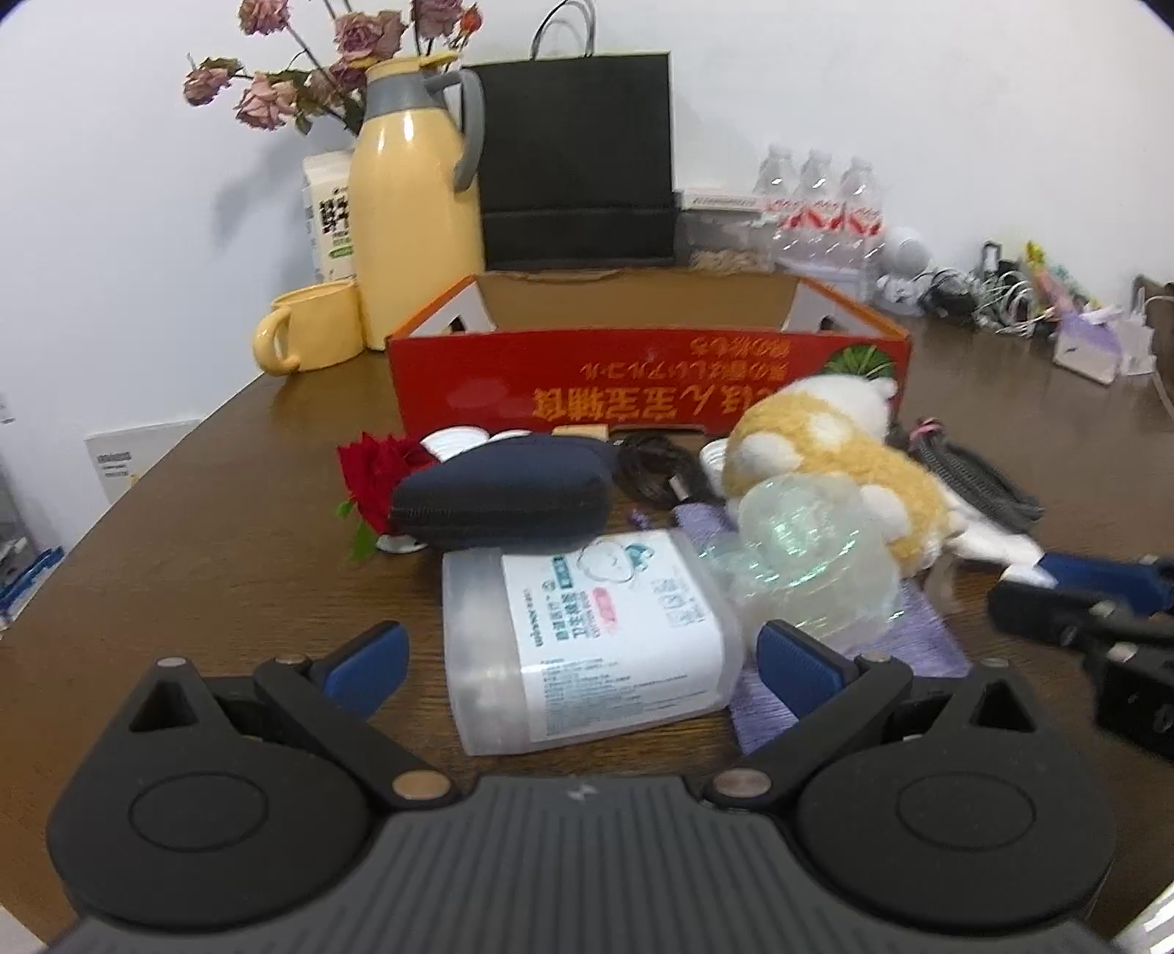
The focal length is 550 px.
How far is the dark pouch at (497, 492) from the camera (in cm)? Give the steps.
Real size ≈ 7.0 cm
Endpoints: (396, 489), (613, 496)
Size in the image = √((613 - 396)² + (496 - 489)²) = 217 px
Depth = focal length × real size / size in the image = 550 × 7.0 / 217 = 17.7 cm
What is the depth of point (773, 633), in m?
0.13
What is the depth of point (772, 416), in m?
0.21
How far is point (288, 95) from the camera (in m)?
0.42
